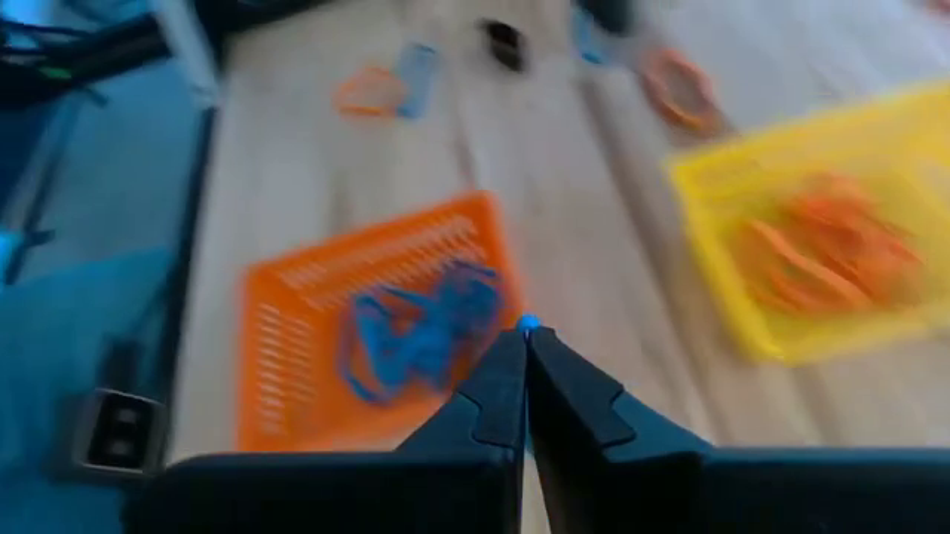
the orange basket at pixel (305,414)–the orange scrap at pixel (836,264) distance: 0.300 m.
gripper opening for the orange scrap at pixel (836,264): 0.074 m.
